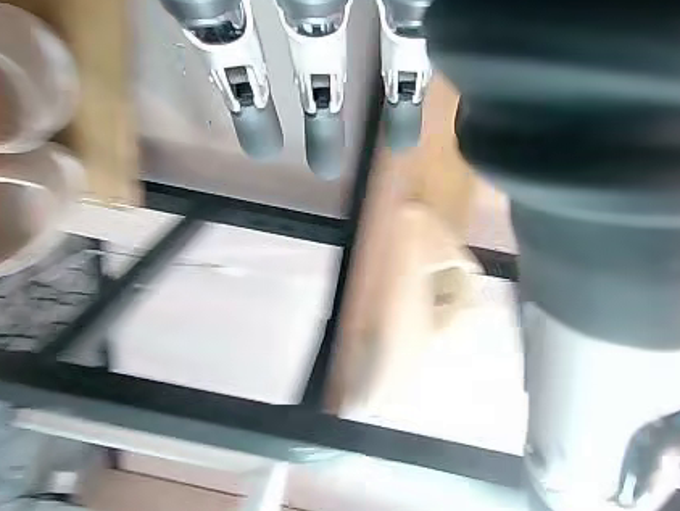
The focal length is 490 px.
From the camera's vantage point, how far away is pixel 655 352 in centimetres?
12.0

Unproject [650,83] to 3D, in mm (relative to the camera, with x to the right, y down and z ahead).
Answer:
(32, -18, 49)

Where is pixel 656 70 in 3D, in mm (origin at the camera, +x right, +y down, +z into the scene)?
(32, -19, 48)

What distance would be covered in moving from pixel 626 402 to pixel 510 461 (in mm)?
170

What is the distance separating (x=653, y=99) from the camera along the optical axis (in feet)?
0.168

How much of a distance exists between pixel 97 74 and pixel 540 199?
44.4cm

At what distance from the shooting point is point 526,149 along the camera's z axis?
6.2 cm

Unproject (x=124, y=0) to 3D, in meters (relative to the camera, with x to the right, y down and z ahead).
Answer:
(-0.172, -0.205, 0.387)

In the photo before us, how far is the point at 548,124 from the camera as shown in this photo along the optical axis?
0.195 ft

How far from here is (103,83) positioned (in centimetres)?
41.7

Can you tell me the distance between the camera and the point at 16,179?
1.162 ft

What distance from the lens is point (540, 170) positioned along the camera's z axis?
0.062m

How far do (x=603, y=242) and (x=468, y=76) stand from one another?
0.033 metres

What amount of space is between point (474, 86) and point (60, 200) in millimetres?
437

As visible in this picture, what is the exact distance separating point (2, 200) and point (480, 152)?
0.401 m

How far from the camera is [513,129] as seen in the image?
0.205ft

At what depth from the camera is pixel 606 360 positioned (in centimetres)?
12.7
